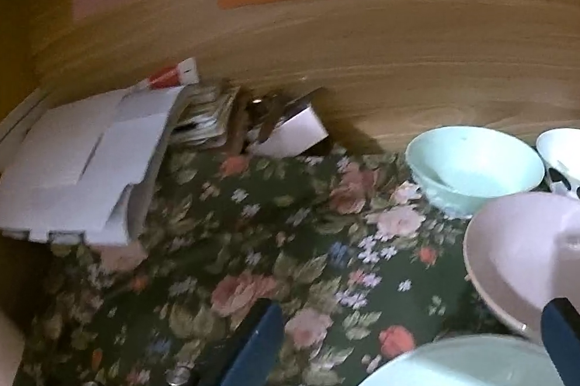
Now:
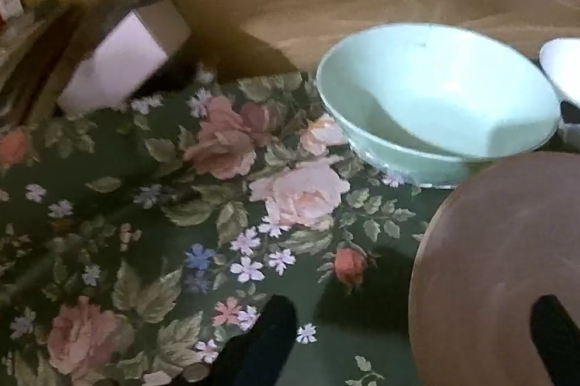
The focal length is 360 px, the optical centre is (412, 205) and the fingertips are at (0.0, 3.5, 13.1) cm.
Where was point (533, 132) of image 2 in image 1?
[527, 183]
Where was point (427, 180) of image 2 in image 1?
[469, 212]
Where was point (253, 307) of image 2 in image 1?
[373, 274]
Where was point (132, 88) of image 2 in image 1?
[302, 151]
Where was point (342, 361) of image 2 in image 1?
[425, 299]
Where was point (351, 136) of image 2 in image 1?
[427, 187]
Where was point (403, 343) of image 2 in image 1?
[459, 289]
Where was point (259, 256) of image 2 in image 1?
[375, 249]
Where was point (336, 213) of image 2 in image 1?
[418, 230]
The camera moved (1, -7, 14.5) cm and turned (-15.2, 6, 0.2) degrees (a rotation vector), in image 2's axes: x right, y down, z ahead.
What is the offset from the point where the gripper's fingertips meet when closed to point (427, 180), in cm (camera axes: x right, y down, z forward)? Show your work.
Same point in image 1: (469, 212)
Lens distortion: small
Without the rotation = (469, 212) rotated by (15.2, -6, -0.2) degrees = (432, 115)
Parallax in y = 115 − 180 = -65 px
Pixels from centre = 115 − 205 = -90 px
Depth = (focal length × move down − pixels from centre × move ahead) / parallax = (360 × (-7) − (-90) × 14.5) / (-65) = (-2520 − (-1305)) / (-65) = -1215 / (-65) = 18.7 cm
Right of the camera = (x − centre x) × depth / focal length = (427 − 412) × 18.7 / 360 = 0.8 cm
Down from the camera = (y − centre y) × depth / focal length = (180 − 205) × 18.7 / 360 = -1.3 cm
Offset = (right, down, depth) − fingertips = (0.8, -1.3, 18.7) − (0.0, 3.5, 13.1) = (0.8, -4.8, 5.6) cm
Between the fingers? no
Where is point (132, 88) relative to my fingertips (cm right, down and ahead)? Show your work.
Same point in image 1: (302, 151)
Lens distortion: too large to triangulate
Depth by eye ≈ 13.4 cm
Right of the camera ≈ -14.2 cm
Down from the camera ≈ -5.9 cm
Offset = (right, down, depth) − fingertips = (-14.2, -5.9, 13.4) − (0.0, 3.5, 13.1) = (-14.2, -9.4, 0.3) cm
Between the fingers? no
